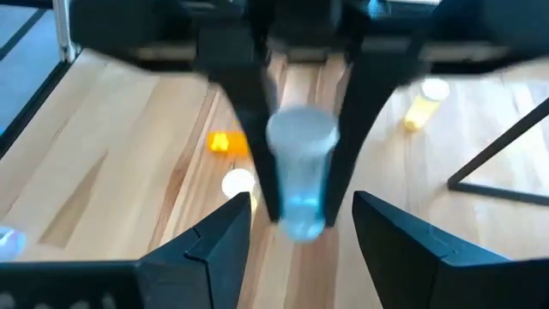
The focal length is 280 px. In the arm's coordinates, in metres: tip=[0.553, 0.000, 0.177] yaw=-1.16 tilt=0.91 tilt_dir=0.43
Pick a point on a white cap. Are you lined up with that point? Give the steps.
White cap: pixel (302, 127)
Where the gripper would land if lowered vertically: (304, 219)
Offset right in the picture ≈ -0.002 m
Offset up in the picture ≈ 0.022 m
Picture right, in the arm's axes = (cos(yaw), sin(yaw)) = (cos(-1.16), sin(-1.16)) = (0.399, -0.917)
Picture up, in the arm's axes = (-sin(yaw), cos(yaw)) = (0.917, 0.399)
Move = offset right · picture right + offset up · picture up = -0.002 · (0.399, -0.917) + 0.022 · (0.917, 0.399) = (0.019, 0.011) m
New position = tip + move = (0.553, 0.000) + (0.019, 0.011) = (0.572, 0.011) m
Length of the move = √(0.019² + 0.011²) = 0.022 m
Lined up (within 0.02 m)? 0.022 ≥ 0.02, so no
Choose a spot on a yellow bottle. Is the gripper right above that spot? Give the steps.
Yellow bottle: pixel (433, 94)
Where the gripper would land if lowered vertically: (304, 219)
Offset right in the picture ≈ 0.142 m
Offset up in the picture ≈ 0.160 m
Picture right, in the arm's axes = (cos(yaw), sin(yaw)) = (cos(-1.16), sin(-1.16)) = (0.399, -0.917)
Picture up, in the arm's axes = (-sin(yaw), cos(yaw)) = (0.917, 0.399)
Move = offset right · picture right + offset up · picture up = 0.142 · (0.399, -0.917) + 0.160 · (0.917, 0.399) = (0.203, -0.066) m
New position = tip + move = (0.553, 0.000) + (0.203, -0.066) = (0.756, -0.066) m
Length of the move = √(0.203² + (-0.066)²) = 0.213 m
Lined up (within 0.02 m)? 0.213 ≥ 0.02, so no
